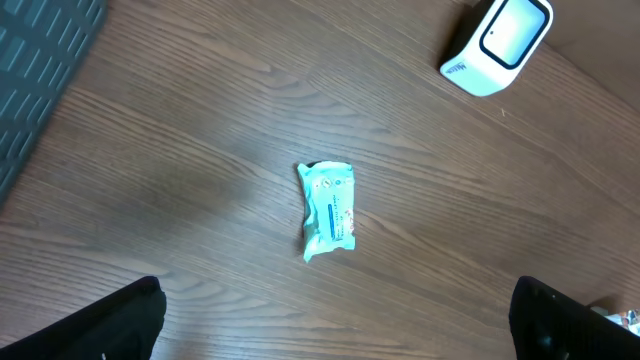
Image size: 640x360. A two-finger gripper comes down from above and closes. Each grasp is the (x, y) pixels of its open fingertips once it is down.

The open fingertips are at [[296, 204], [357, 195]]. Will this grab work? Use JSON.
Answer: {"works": true}

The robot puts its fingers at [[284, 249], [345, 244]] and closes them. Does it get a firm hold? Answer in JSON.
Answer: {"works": false, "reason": "finger_hits_object"}

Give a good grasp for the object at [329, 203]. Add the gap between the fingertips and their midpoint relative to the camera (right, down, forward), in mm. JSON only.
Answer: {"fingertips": [[297, 220], [353, 209]], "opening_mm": 80, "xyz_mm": [7, 46, 437]}

